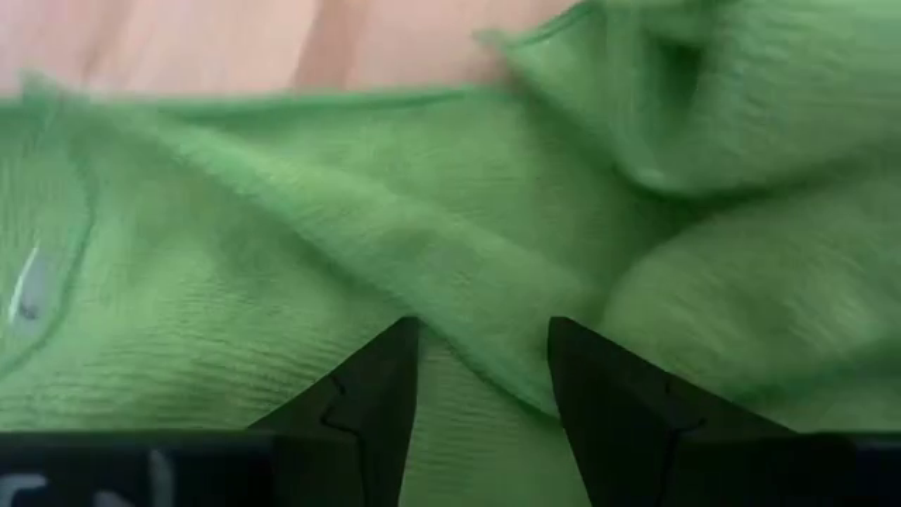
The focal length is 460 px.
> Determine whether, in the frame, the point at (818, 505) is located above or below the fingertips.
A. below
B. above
A
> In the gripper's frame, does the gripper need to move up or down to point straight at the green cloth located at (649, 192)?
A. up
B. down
A
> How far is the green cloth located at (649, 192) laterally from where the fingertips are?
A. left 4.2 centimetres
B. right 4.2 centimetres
B
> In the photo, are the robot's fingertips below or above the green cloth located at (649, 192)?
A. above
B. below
B
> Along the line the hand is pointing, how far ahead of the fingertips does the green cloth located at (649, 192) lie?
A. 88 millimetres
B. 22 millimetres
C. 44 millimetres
B
